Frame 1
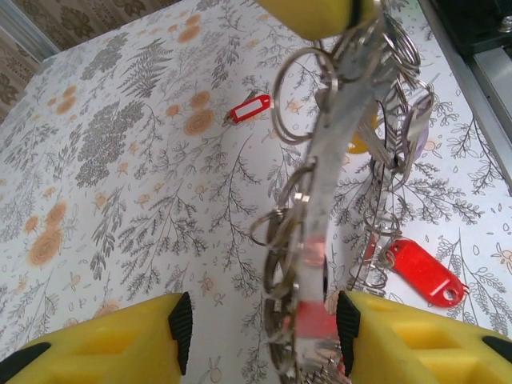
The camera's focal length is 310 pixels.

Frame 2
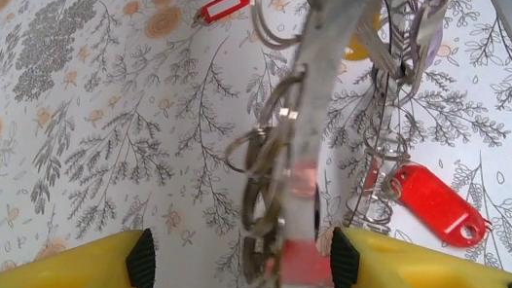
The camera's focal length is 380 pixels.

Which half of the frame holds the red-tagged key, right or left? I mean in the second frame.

right

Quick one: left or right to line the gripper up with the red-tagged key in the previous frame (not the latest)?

right

